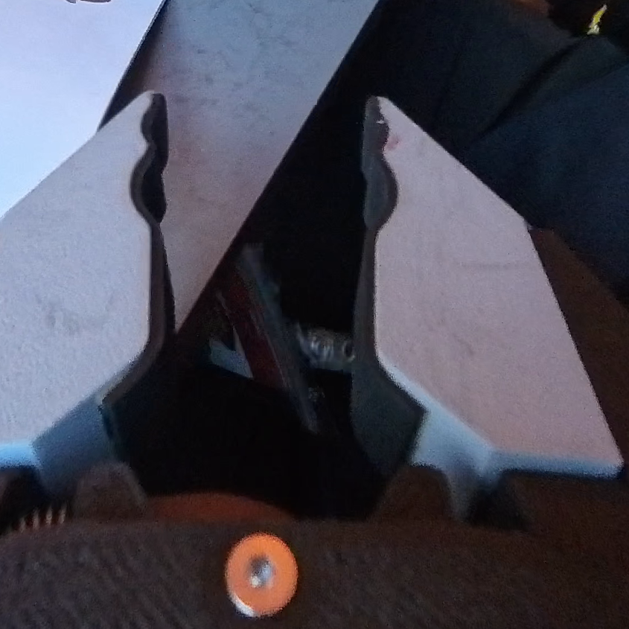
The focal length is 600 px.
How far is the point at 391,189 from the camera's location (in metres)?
0.100

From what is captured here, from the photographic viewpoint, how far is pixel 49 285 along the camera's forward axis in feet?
0.266

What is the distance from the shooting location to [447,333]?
8.0 centimetres

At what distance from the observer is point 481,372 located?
0.077 meters

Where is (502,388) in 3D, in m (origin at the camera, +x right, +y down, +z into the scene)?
(0.021, 0.007, 0.075)

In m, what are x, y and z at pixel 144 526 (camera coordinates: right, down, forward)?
(-0.015, 0.018, 0.059)

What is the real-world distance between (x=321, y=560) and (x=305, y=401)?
0.398 ft

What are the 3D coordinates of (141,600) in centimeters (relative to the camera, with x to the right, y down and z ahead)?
(-1.4, 2.2, 5.5)

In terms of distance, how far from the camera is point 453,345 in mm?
79

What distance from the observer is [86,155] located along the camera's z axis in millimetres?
102

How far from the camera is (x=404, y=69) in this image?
0.983ft

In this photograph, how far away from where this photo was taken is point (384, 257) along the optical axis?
8.8cm

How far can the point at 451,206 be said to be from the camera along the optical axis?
97mm
